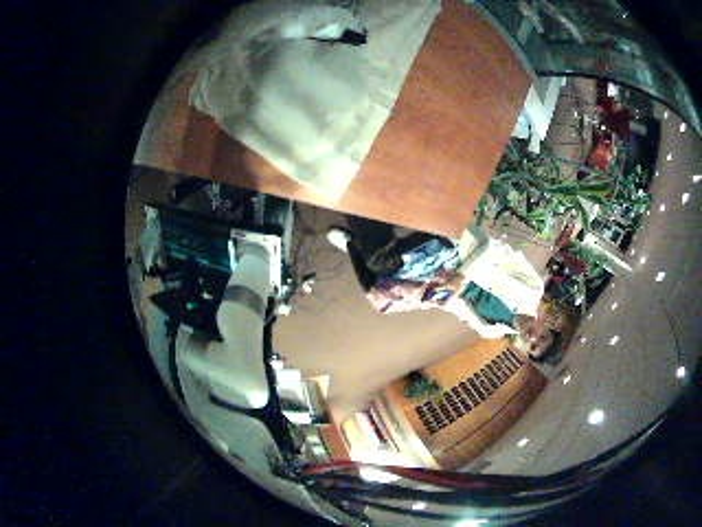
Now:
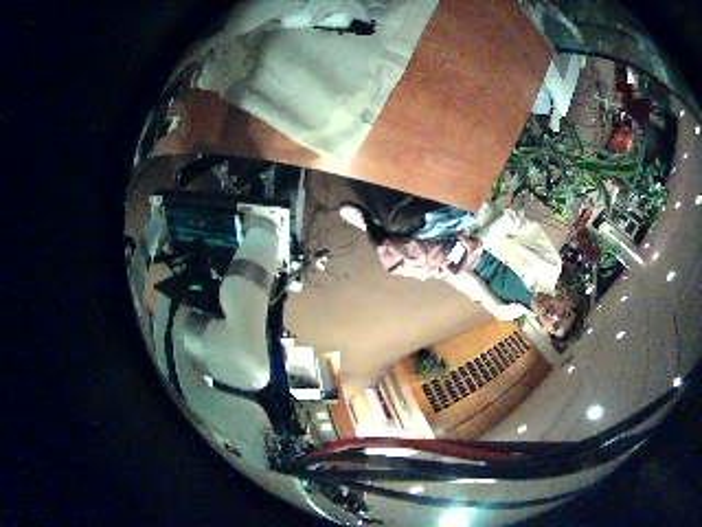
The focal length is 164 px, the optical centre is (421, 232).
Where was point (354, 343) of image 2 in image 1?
[343, 366]
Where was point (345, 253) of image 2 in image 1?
[332, 276]
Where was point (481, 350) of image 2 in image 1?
[474, 368]
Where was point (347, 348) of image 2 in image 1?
[336, 371]
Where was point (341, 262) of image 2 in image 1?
[327, 285]
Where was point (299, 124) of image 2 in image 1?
[292, 160]
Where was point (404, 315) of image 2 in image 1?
[393, 337]
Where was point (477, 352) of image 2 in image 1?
[470, 371]
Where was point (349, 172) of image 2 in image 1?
[339, 206]
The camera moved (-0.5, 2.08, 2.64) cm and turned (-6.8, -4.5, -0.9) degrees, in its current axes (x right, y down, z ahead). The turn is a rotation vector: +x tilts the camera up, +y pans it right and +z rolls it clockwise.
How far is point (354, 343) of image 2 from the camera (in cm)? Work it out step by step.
In image 1: (343, 366)
Lens distortion: too large to triangulate
Estimated depth ≈ 229.2 cm
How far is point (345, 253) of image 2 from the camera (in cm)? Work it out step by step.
In image 1: (332, 276)
Lens distortion: too large to triangulate
Estimated depth ≈ 130.7 cm
